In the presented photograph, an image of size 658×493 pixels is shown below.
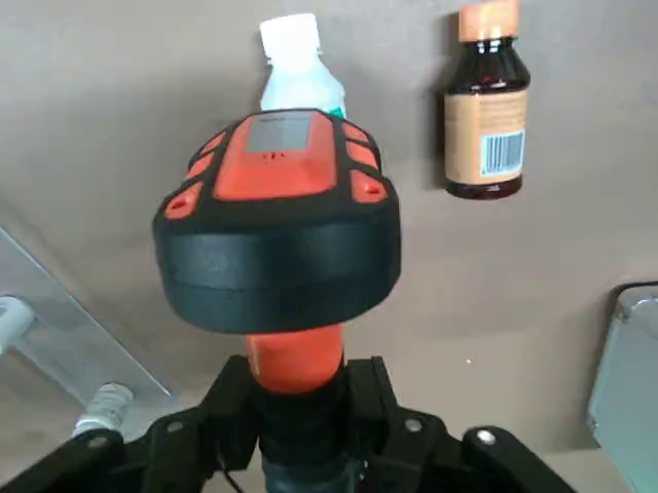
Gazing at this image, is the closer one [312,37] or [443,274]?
[312,37]

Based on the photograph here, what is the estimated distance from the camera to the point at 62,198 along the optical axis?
263 millimetres

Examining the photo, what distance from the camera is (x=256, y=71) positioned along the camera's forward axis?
22.9 cm

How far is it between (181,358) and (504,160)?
0.942 feet

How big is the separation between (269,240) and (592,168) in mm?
268

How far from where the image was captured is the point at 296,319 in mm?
81

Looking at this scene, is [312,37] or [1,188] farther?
[1,188]

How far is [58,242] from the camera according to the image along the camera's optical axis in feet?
0.915

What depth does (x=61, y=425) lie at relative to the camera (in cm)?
36.8

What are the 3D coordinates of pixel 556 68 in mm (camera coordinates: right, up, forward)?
(133, 108, 233)

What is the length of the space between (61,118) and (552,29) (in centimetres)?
29.3

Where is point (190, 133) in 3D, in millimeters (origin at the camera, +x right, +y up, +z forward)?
(-87, 73, 245)

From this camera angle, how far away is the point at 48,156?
24.9 centimetres

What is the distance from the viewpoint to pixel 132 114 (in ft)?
0.782

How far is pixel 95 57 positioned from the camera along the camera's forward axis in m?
0.223

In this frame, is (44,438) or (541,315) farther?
(44,438)

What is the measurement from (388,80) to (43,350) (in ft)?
1.111

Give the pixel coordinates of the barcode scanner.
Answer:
[279, 221]
